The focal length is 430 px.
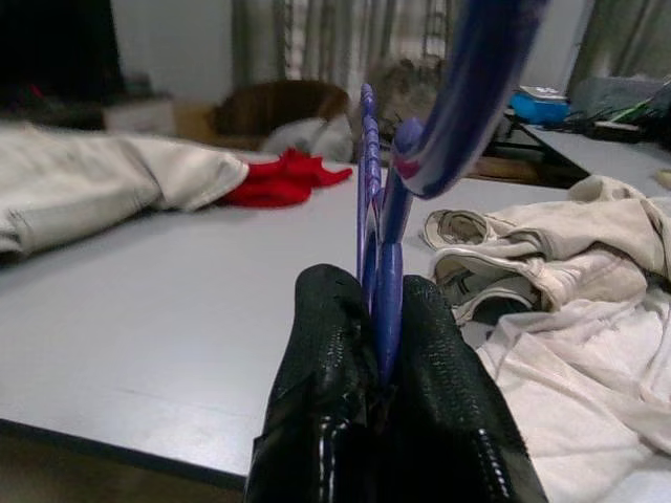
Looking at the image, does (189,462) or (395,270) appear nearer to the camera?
(395,270)

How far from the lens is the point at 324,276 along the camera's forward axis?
82 millimetres

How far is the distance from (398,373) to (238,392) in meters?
0.273

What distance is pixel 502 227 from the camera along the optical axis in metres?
0.478

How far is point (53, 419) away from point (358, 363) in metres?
0.300

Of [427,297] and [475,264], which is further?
[475,264]

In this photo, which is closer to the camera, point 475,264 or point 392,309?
point 392,309

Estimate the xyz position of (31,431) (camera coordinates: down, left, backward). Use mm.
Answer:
(118, 194, -274)

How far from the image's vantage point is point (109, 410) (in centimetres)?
28.8

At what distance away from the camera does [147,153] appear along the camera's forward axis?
521 mm

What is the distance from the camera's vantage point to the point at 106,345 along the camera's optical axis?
342mm

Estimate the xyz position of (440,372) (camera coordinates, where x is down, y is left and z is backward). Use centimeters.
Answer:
(1.8, -1.5, -6.1)

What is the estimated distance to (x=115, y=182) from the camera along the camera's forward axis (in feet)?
1.594

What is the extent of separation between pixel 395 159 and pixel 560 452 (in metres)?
0.274

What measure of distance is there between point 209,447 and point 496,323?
0.259 m

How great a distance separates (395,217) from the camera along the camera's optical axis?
7.1 cm

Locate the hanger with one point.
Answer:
(380, 263)

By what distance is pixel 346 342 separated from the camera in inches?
2.59
